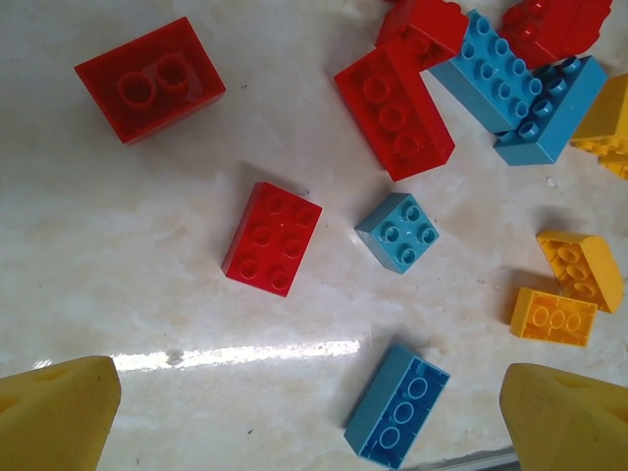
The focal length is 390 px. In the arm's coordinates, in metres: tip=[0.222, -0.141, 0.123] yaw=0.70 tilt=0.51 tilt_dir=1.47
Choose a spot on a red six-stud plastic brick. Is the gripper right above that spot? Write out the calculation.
Red six-stud plastic brick: at (272, 238)
Where the gripper would land: (228, 282)
Gap right in the picture ≈ 0.016 m
Gap up in the picture ≈ 0.024 m
Picture right, in the arm's axes = (cos(yaw), sin(yaw)) = (cos(0.70), sin(0.70)) = (0.765, 0.644)
Picture up, in the arm's axes = (-sin(yaw), cos(yaw)) = (-0.644, 0.765)
Move = gap right × picture right + gap up × picture up = 0.016 × (0.765, 0.644) + 0.024 × (-0.644, 0.765) = (-0.003, 0.029) m
New position = tip + move = (0.222, -0.141) + (-0.003, 0.029) = (0.219, -0.112) m
Distance to move = √((-0.003)² + 0.029²) = 0.029 m
Lined up (within 0.02 m)? 0.029 ≥ 0.02, so no
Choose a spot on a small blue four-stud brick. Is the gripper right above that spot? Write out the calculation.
Small blue four-stud brick: at (397, 232)
Where the gripper would land: (228, 282)
Gap right in the picture ≈ 0.082 m
Gap up in the picture ≈ 0.026 m
Picture right, in the arm's axes = (cos(yaw), sin(yaw)) = (cos(0.70), sin(0.70)) = (0.765, 0.644)
Picture up, in the arm's axes = (-sin(yaw), cos(yaw)) = (-0.644, 0.765)
Move = gap right × picture right + gap up × picture up = 0.082 × (0.765, 0.644) + 0.026 × (-0.644, 0.765) = (0.046, 0.073) m
New position = tip + move = (0.222, -0.141) + (0.046, 0.073) = (0.268, -0.068) m
Distance to move = √(0.046² + 0.073²) = 0.086 m
Lined up (within 0.02 m)? 0.086 ≥ 0.02, so no
